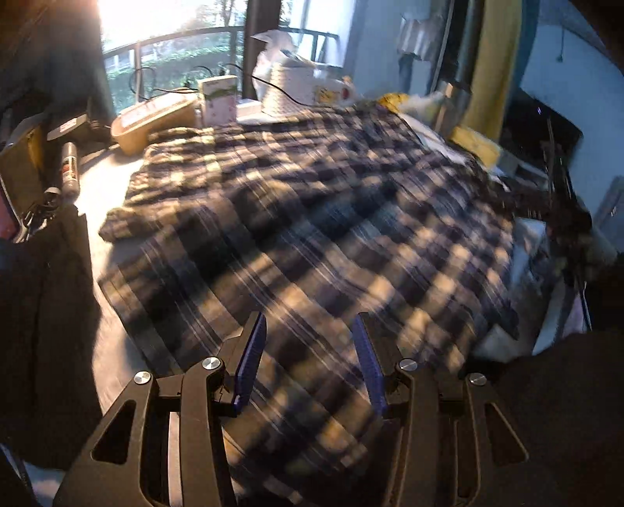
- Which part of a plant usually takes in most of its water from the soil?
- The roots take in most of a plant's water.
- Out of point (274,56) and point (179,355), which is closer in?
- Point (179,355) is closest.
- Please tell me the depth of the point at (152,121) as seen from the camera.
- The depth is 0.277 meters.
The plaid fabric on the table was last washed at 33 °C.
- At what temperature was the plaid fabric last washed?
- It was last washed at 33 °C.
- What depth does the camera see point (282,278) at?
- That's 0.168 meters.
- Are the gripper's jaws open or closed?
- Open
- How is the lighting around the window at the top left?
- Very bright and overexposed
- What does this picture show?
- A two-jawed gripper is held over a dark plaid shirt or cloth spread on a cluttered table near a bright window.
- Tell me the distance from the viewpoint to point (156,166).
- 0.248 meters, roughly.
